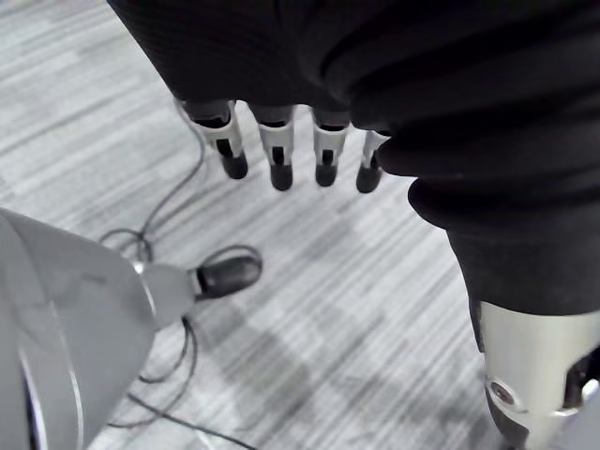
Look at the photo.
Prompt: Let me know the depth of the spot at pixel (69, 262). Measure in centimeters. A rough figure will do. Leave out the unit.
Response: 16

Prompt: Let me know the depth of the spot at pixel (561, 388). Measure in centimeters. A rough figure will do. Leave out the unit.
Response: 10

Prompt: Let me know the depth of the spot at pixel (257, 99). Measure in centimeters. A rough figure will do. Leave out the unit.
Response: 9

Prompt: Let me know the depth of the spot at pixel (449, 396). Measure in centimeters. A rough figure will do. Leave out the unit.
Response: 59

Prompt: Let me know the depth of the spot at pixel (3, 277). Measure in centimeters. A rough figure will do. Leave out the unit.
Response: 12

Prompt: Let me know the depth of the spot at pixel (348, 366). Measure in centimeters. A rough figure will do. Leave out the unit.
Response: 57

